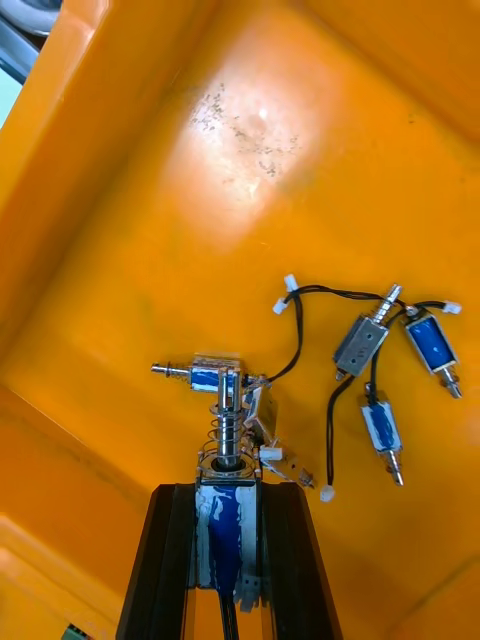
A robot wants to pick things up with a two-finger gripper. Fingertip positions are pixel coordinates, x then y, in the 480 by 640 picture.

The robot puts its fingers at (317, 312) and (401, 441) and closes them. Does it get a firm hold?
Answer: No

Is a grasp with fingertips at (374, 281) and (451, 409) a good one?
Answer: Yes

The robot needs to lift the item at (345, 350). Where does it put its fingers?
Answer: [[331, 316], [468, 345]]

